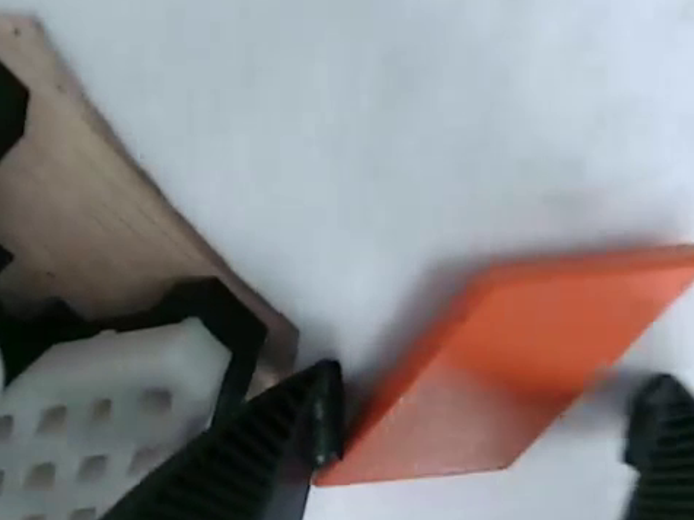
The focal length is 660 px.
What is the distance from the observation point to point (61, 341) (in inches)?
4.71

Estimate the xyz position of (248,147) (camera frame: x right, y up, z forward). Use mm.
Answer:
(-15, 17, 102)

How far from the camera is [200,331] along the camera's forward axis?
0.11 m

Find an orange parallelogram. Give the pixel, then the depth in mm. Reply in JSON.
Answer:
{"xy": [527, 356], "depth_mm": 107}

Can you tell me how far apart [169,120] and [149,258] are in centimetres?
2.5

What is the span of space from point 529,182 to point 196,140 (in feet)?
0.17

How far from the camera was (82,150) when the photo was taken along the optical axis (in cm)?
10.8

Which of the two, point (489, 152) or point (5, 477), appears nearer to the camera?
point (489, 152)

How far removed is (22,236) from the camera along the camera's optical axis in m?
0.12

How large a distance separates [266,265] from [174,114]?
0.03m

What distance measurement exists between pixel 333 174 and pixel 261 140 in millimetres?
12

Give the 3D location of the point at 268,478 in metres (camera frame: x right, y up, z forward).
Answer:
(-0.011, -0.031, 0.094)

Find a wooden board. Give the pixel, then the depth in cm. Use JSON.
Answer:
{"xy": [82, 217], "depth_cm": 11.3}

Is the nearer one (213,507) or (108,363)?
(213,507)

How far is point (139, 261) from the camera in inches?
4.56

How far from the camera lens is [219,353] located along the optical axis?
0.11 metres

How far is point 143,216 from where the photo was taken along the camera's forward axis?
112 mm

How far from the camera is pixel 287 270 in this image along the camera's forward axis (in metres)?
0.11
